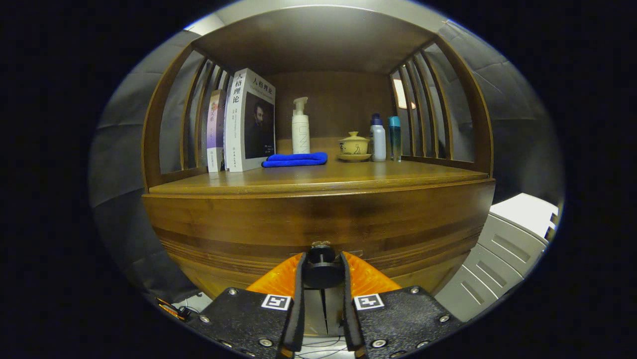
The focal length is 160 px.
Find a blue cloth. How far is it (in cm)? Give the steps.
Location: (301, 158)
Edges: (264, 161), (327, 158)
Apparent size = √((327 - 264)² + (161 - 158)²) = 63 px
Real size ≈ 14.1 cm
Distance from the camera = focal length × real size / apparent size = 160 × 14.1 / 63 = 35.8 cm
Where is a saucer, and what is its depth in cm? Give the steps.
Location: (348, 157)
Edges: (338, 158), (369, 157)
Apparent size = √((369 - 338)² + (158 - 157)²) = 31 px
Real size ≈ 7.7 cm
Distance from the camera = focal length × real size / apparent size = 160 × 7.7 / 31 = 39.7 cm
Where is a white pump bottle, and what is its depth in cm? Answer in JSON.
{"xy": [299, 118], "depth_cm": 36.1}
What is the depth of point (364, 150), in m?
0.375
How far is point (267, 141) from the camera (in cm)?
38.5
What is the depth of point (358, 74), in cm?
42.4
